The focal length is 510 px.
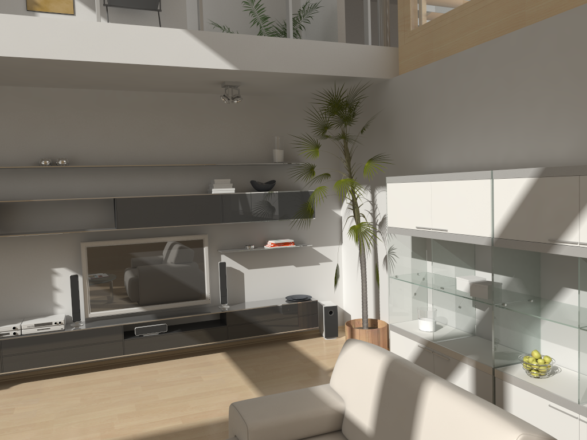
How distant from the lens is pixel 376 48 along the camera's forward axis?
15.7ft

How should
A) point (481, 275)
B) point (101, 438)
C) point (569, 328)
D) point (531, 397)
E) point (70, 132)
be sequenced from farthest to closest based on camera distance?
point (70, 132) → point (481, 275) → point (101, 438) → point (569, 328) → point (531, 397)

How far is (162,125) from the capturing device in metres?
5.15

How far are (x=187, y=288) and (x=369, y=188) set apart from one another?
7.08 feet

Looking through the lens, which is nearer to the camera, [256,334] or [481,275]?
[481,275]

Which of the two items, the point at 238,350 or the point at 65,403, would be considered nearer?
the point at 65,403

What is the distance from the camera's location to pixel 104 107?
494 centimetres

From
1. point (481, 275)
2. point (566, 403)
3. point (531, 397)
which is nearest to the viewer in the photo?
point (566, 403)

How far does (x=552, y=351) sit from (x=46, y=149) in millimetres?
4518

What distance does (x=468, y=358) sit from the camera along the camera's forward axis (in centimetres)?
345

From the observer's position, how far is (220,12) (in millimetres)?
6419

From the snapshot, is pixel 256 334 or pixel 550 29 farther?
pixel 256 334

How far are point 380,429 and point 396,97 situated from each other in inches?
130

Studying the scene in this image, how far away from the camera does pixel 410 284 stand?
14.5 feet

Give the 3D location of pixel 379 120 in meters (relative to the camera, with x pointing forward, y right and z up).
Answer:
(5.07, 0.86, 0.99)

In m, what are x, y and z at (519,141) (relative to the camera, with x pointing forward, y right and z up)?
(3.46, 1.53, 0.54)

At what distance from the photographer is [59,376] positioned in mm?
4774

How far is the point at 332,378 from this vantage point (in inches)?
109

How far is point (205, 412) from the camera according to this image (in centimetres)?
389

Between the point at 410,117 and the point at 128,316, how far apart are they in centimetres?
334

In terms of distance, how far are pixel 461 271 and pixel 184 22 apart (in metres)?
3.64

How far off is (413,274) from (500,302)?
1177 millimetres

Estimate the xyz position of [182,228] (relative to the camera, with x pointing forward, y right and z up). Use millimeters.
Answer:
(5270, -1150, -92)
